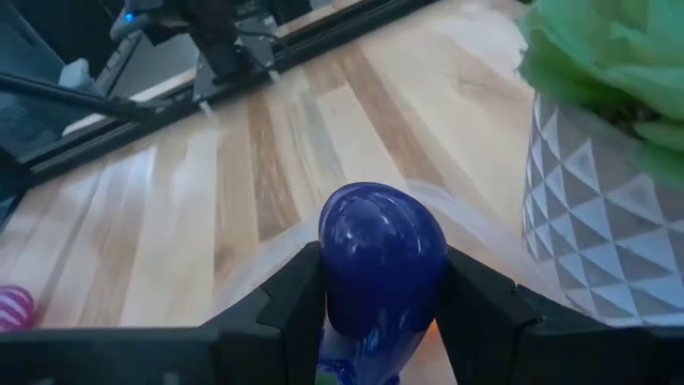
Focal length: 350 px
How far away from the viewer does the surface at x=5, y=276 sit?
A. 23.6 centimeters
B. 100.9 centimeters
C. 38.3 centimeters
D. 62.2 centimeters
C
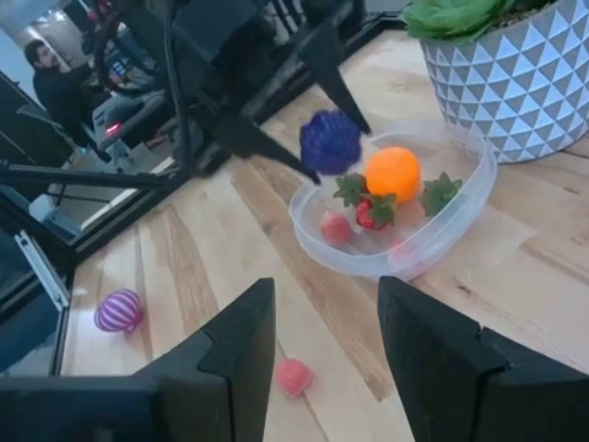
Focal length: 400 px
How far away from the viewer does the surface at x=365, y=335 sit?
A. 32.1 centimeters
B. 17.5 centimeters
A
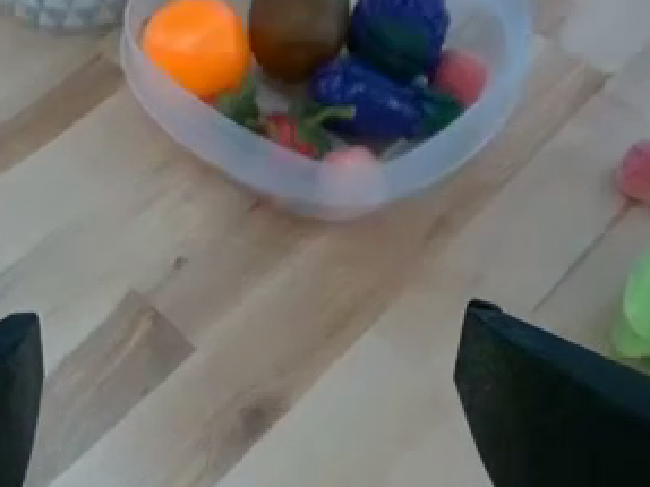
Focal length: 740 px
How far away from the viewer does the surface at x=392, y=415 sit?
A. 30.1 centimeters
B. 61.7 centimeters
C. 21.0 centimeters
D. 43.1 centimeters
A
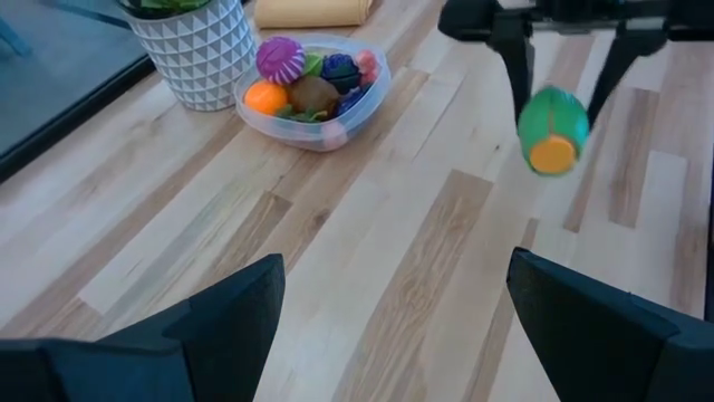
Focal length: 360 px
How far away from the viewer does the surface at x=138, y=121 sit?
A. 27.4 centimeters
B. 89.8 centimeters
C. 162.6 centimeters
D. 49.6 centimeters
D
